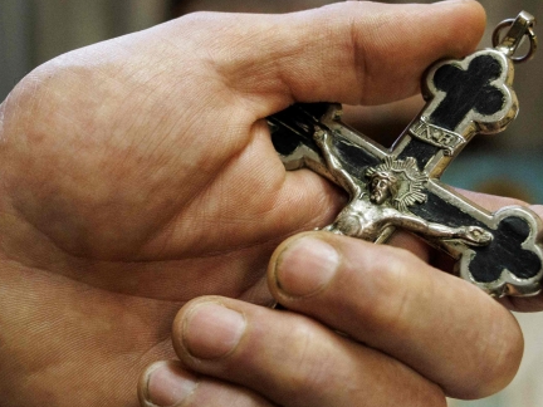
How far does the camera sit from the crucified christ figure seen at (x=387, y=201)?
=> 273 mm
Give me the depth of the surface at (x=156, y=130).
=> 274 mm
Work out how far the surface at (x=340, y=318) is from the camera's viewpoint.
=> 261 mm
